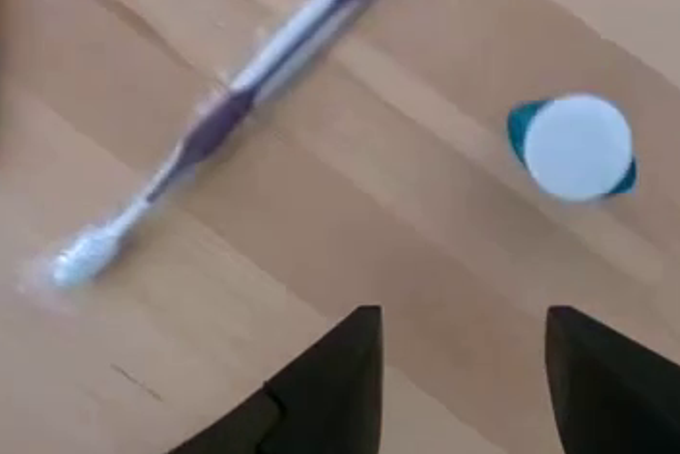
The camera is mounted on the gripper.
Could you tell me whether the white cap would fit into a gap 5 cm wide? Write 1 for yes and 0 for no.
1
